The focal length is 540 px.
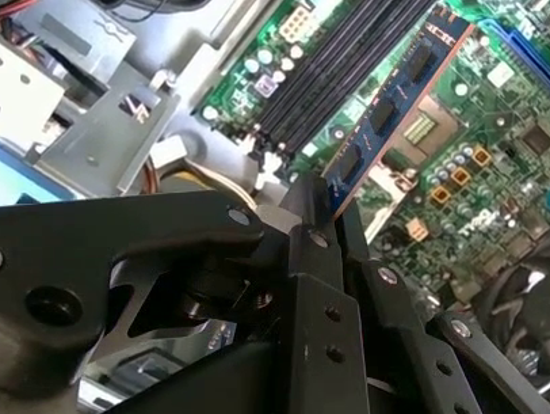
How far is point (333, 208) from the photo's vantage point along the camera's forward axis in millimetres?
140

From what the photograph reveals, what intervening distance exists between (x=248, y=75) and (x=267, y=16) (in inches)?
1.43

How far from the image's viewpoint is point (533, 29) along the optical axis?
1.042ft

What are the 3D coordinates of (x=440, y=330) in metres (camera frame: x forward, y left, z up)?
(0.108, -0.034, -0.025)

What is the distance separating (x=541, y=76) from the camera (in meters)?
0.323

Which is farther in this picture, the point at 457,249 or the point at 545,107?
the point at 457,249

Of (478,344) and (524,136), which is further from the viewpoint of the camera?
(524,136)

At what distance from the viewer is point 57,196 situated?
8.23 inches

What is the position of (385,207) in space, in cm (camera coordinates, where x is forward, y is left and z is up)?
(37.0, -7.7, 0.0)

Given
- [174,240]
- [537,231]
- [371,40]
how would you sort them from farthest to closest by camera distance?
[537,231] > [371,40] > [174,240]

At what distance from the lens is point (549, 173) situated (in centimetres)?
36.2

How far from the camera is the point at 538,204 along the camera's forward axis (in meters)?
0.373

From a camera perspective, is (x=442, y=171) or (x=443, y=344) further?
(x=442, y=171)

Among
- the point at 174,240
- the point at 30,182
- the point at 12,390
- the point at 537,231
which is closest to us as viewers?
the point at 12,390

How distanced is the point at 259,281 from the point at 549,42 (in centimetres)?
29.5

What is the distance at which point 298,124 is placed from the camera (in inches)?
13.60

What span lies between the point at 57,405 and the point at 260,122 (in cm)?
28.9

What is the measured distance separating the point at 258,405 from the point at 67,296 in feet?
0.100

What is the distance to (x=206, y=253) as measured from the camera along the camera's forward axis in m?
0.102

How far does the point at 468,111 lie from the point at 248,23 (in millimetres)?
150

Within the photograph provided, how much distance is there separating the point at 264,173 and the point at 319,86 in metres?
0.071

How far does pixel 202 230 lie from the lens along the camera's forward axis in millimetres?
102

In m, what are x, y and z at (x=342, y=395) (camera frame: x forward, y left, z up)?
(0.074, -0.009, -0.026)
